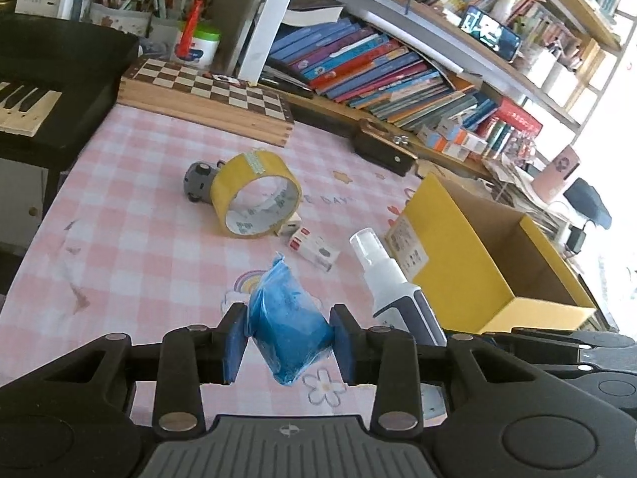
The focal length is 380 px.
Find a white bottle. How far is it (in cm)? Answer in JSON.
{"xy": [399, 301], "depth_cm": 19.2}
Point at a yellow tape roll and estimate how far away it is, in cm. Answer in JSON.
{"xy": [263, 219], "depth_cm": 41.1}
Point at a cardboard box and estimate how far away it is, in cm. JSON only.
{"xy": [488, 271], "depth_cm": 32.6}
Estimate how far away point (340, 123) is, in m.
0.762
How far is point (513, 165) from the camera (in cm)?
86.9
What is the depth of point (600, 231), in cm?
124.1
